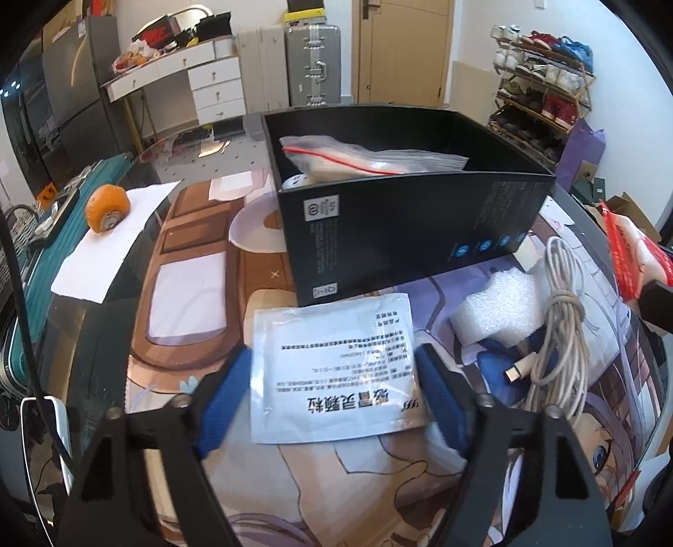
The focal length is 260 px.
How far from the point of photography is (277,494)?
8.2 centimetres

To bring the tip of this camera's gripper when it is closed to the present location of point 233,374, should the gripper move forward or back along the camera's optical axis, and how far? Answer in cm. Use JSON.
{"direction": "back", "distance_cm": 4.0}

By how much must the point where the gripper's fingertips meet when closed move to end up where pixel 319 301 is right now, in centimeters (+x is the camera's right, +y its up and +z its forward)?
(-0.8, 2.3, 1.0)

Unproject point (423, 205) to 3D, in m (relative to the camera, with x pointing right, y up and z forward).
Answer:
(0.039, 0.033, 0.107)

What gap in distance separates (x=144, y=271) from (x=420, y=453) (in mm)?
216

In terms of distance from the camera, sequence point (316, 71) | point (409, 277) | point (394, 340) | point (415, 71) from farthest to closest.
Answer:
1. point (415, 71)
2. point (316, 71)
3. point (409, 277)
4. point (394, 340)

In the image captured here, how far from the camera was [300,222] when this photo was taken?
0.314 feet

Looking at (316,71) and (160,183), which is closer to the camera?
(160,183)

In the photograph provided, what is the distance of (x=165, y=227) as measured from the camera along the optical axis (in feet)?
0.628

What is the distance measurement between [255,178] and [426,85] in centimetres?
253.7

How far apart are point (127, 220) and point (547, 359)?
0.367 m

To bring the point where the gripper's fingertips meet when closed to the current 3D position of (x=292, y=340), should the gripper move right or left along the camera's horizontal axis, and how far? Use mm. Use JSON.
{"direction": "left", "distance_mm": 21}

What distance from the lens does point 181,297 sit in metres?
0.146

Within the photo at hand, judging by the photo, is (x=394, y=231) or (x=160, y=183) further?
(x=160, y=183)

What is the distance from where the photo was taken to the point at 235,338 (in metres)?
0.130

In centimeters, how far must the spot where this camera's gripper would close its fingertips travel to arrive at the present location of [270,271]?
6.4

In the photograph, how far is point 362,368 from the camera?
0.390 ft

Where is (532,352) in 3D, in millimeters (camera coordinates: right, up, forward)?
(114, -42, 113)

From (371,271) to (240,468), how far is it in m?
0.118

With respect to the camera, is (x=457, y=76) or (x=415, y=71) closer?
(x=457, y=76)

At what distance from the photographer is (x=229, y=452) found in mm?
92

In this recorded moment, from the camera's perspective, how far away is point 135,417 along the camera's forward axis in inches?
2.19

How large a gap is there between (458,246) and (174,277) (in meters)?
0.187

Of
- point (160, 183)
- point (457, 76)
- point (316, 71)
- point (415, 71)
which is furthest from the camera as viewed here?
point (415, 71)

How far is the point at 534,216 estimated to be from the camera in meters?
0.141

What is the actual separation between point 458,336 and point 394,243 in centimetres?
6.2

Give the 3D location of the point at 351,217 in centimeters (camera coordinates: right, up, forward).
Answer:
(0.7, 2.5, 10.1)
